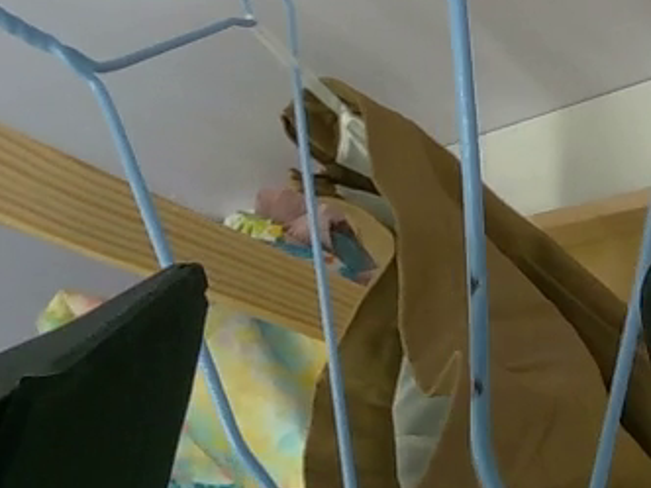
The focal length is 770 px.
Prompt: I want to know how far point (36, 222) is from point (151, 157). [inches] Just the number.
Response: 20.9

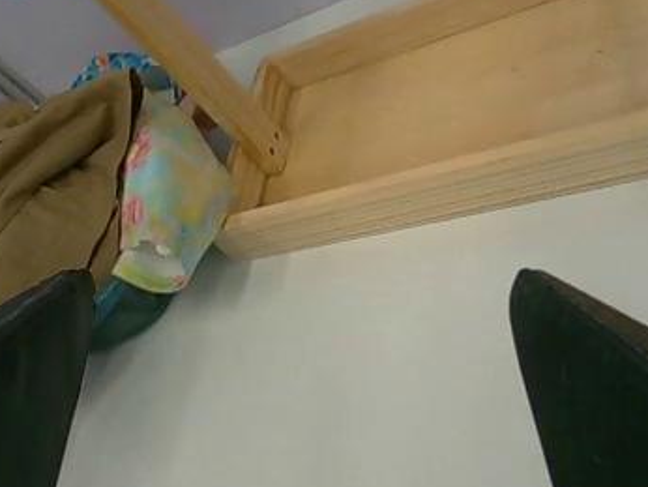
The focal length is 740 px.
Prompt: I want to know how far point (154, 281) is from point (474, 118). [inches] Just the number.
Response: 12.2

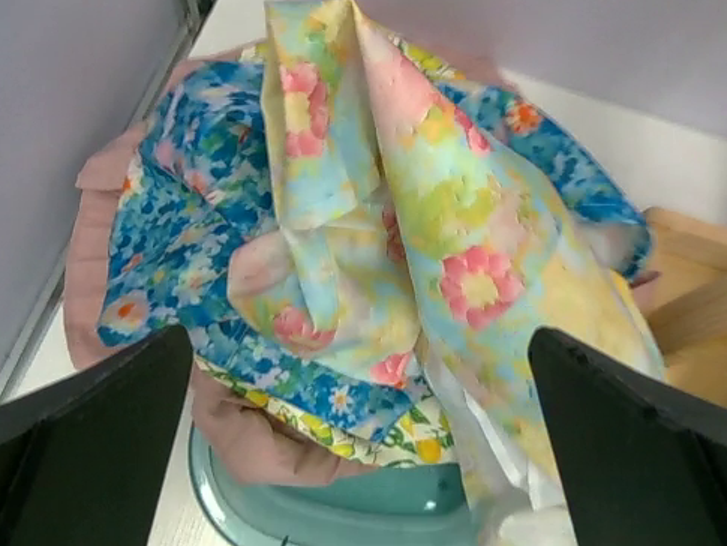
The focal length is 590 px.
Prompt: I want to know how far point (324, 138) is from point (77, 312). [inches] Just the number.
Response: 12.2

